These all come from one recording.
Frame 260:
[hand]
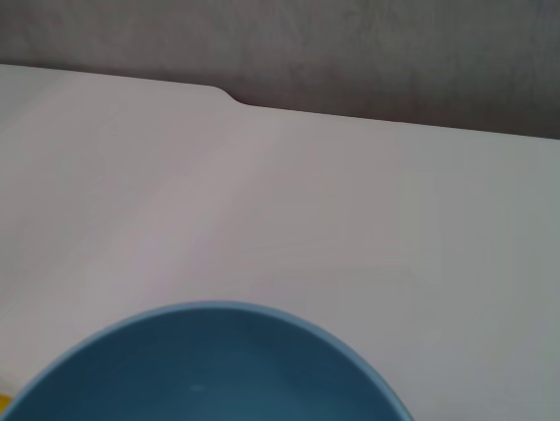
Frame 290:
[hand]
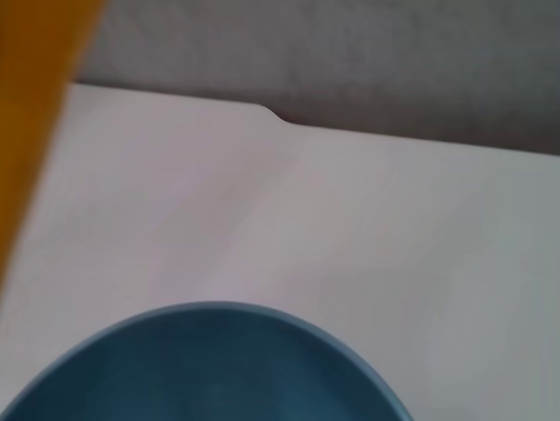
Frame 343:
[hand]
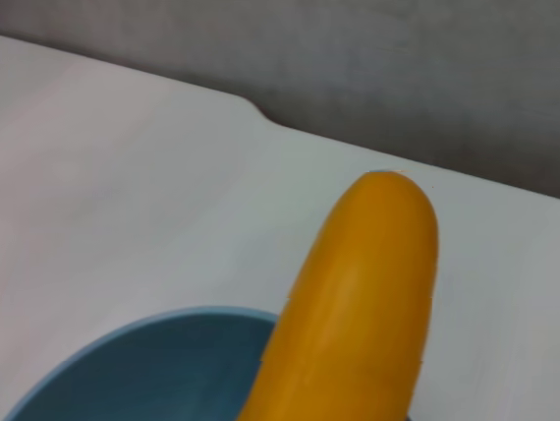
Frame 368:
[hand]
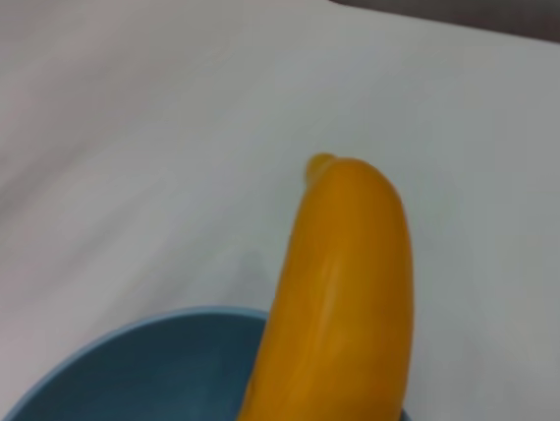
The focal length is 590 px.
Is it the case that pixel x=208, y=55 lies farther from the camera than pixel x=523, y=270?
yes

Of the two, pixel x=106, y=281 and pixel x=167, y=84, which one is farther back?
pixel x=167, y=84

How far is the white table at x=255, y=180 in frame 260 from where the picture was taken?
49.9 centimeters

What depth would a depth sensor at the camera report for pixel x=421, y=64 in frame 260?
50.5 centimeters

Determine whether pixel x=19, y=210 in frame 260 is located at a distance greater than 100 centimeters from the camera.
no

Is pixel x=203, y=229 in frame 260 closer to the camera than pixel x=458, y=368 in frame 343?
no

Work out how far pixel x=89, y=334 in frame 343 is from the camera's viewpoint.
38.9 centimeters

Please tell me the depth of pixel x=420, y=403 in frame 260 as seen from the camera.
31.6 centimeters

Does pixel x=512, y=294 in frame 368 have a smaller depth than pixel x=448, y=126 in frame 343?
yes

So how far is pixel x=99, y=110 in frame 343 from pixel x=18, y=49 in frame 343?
19.7 centimeters

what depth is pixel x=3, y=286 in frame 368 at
36.4 centimeters

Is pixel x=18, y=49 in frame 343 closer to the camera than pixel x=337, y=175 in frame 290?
no

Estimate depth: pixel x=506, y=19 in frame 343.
40.2 centimeters

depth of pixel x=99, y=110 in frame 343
59.5 centimeters

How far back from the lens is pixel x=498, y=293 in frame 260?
36.3 centimeters

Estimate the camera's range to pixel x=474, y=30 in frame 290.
46.2 centimeters

